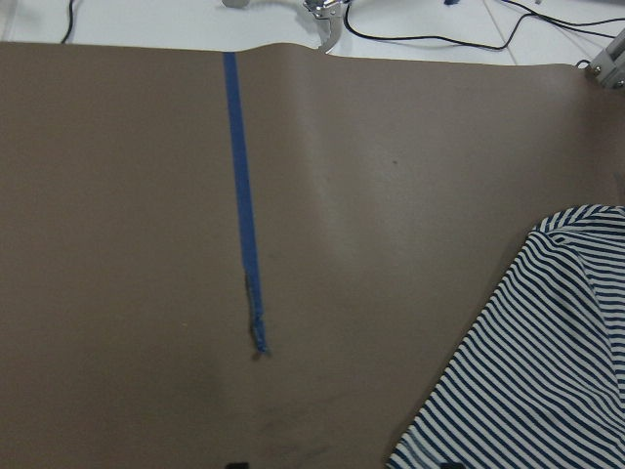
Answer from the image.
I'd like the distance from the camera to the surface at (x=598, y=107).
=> Roughly 17.5 inches.
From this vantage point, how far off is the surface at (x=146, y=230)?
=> Roughly 11.3 inches.
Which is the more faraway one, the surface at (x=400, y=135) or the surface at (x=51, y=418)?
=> The surface at (x=400, y=135).
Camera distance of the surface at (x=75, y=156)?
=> Roughly 11.9 inches.
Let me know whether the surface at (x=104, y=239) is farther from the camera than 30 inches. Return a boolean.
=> False
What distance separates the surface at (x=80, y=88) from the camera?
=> Roughly 13.0 inches.
